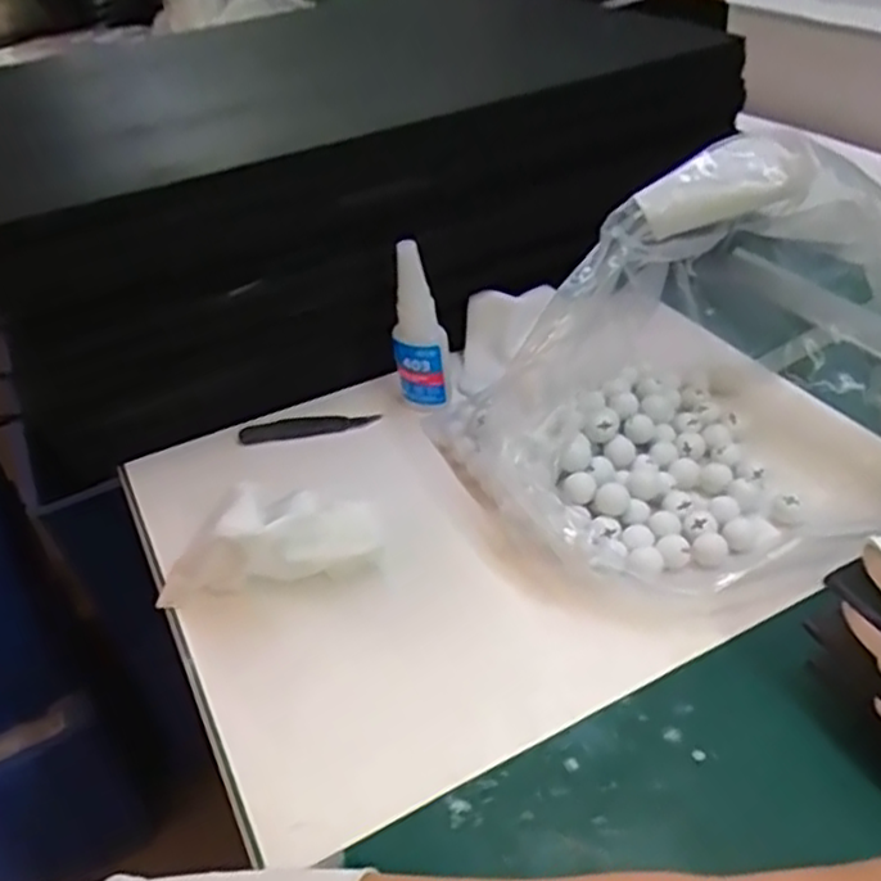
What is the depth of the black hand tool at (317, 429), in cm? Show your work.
Opposite edges: (238, 435), (380, 418)
True span across the line of sight ≈ 8.8 cm
Apparent span = √((380 − 238)² + (435 − 418)²) = 143 px
Focal length ≈ 840 px
Distance = focal length × true span / apparent span = 840 × 8.8 / 143 = 51.7 cm
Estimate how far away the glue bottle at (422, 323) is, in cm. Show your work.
Opposite edges: (409, 239), (428, 408)
True span across the line of sight ≈ 10.1 cm
Apparent span = √((428 − 409)² + (408 − 239)²) = 170 px
Distance = focal length × true span / apparent span = 840 × 10.1 / 170 = 49.9 cm
